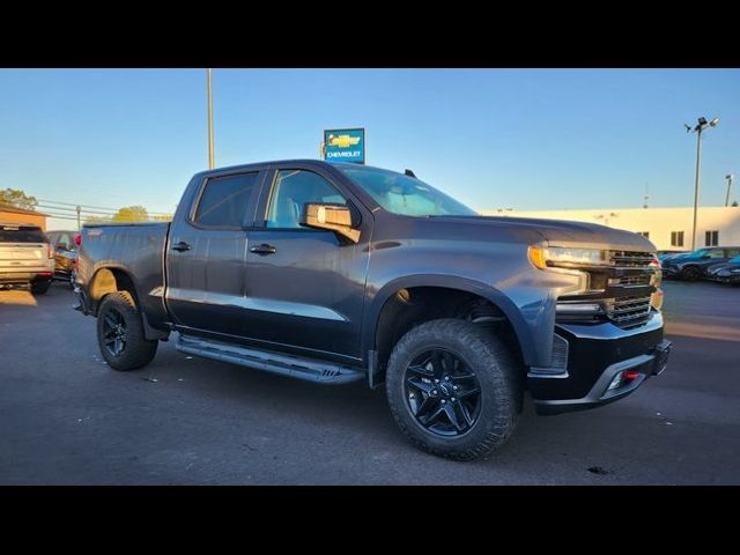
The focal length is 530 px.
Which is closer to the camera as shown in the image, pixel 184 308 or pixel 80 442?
pixel 80 442

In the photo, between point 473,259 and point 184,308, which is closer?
point 473,259

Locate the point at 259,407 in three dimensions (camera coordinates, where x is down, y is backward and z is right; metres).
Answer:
(1.10, -4.49, -0.94)

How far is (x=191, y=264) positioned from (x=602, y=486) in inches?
145

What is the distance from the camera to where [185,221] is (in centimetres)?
504

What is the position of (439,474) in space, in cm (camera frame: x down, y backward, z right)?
(119, -319, 42)

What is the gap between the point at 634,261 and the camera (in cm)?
344

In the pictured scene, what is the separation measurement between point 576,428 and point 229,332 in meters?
2.90

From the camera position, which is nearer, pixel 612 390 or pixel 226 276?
pixel 612 390

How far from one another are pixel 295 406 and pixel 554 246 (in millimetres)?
2588

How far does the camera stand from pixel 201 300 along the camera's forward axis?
4695mm

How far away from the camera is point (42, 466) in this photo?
327 cm

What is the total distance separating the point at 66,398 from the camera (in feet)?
15.6

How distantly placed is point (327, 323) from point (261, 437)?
0.94m

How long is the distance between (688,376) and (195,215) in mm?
5279

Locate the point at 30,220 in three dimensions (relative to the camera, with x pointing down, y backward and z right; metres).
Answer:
(-4.76, -44.03, -28.20)

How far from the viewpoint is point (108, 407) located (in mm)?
4477

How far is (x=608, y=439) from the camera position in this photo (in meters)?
3.77

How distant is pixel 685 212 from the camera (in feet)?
156

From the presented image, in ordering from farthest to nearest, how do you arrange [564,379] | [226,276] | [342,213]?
[226,276]
[342,213]
[564,379]

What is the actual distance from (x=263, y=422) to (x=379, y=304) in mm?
1401

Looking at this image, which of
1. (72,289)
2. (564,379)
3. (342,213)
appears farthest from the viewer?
(72,289)

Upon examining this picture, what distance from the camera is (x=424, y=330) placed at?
3.47 m
